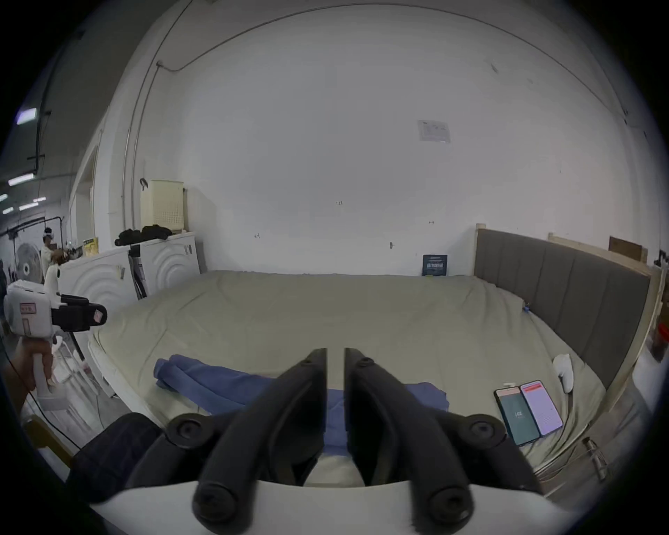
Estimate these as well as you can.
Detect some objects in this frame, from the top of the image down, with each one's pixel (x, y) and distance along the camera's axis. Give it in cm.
white cabinet: [171, 262], 118.1 cm
dark blue box: [432, 265], 125.4 cm
blue cloth: [215, 389], 33.3 cm

